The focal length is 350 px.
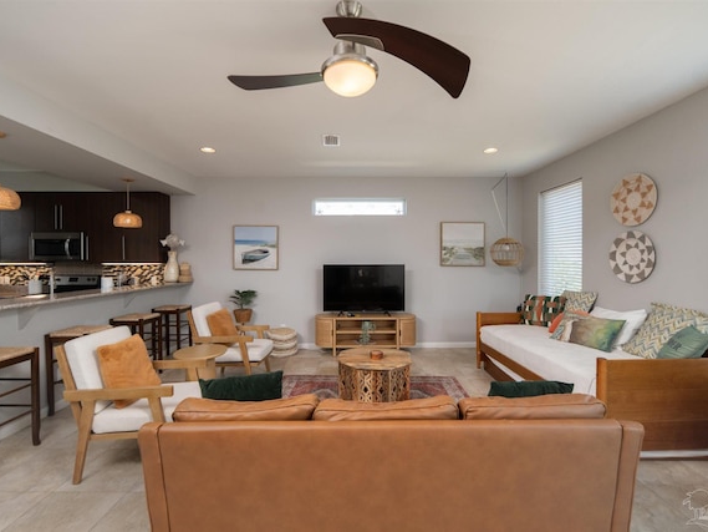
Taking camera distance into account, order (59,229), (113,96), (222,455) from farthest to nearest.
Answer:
1. (59,229)
2. (113,96)
3. (222,455)

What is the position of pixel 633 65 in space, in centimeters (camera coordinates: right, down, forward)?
(189, -135, 234)

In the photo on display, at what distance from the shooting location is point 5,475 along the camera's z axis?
2.28 meters

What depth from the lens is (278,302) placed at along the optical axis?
548 cm

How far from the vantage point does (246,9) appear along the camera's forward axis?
182 centimetres

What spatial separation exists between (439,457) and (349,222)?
14.4 feet

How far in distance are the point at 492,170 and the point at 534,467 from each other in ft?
14.6

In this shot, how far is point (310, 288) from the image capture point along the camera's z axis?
18.0ft

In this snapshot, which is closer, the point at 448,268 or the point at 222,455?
the point at 222,455

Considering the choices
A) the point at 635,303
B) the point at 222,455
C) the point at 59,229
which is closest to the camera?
the point at 222,455

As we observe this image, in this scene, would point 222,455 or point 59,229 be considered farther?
point 59,229

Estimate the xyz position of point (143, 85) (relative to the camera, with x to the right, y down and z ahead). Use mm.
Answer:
(-1570, -1348, 2594)

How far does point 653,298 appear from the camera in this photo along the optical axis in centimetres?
316

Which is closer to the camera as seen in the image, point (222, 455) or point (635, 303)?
point (222, 455)

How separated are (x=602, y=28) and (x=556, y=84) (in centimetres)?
62

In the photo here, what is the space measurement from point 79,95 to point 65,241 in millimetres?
3313

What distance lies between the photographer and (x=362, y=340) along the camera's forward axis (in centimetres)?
378

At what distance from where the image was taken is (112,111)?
3050mm

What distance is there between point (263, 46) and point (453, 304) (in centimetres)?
445

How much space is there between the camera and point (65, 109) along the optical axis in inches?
119

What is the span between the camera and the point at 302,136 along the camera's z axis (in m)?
3.65

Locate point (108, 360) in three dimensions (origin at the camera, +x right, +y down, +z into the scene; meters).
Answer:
(-1.59, 0.61, 2.25)

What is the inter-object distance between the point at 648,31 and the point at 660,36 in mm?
109
